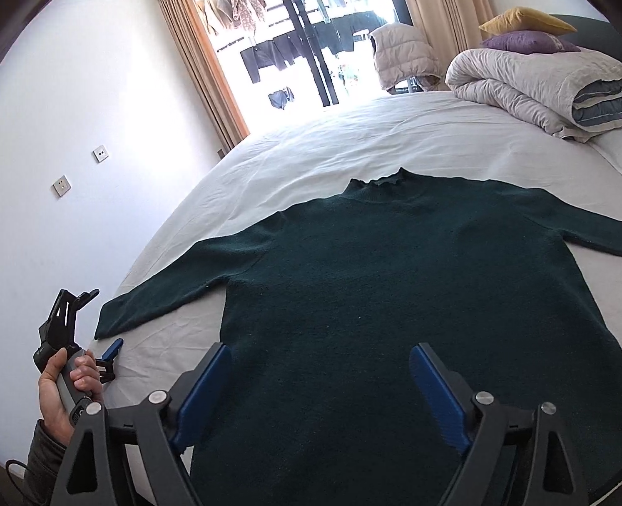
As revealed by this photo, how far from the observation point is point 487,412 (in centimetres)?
5.5

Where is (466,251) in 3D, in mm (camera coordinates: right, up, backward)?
(188, 6, -270)

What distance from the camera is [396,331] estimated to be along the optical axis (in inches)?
9.06

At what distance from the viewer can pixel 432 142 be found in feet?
1.847

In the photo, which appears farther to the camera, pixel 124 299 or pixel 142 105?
pixel 142 105

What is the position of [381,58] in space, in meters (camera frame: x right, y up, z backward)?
(0.530, 1.553, -1.528)

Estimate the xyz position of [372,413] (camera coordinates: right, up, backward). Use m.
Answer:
(0.051, -0.133, -0.179)

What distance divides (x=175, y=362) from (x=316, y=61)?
257.0cm

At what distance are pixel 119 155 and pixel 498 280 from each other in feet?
5.649

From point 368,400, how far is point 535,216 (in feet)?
1.136

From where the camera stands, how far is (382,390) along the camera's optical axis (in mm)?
192

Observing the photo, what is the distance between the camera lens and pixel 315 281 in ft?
1.029

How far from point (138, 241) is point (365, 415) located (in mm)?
1511

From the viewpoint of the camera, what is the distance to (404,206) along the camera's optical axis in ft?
1.221

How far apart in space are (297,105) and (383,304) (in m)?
3.709

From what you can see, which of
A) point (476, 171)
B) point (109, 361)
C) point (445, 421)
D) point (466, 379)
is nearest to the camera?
point (445, 421)

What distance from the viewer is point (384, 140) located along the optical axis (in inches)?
25.21

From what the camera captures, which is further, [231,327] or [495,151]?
[495,151]

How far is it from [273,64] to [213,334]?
12.271 feet

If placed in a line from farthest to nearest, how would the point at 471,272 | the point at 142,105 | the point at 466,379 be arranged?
the point at 142,105 → the point at 471,272 → the point at 466,379

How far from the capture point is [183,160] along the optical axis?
1.728m

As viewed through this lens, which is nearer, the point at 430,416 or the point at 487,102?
the point at 430,416

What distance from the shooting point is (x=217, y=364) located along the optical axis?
0.318 ft
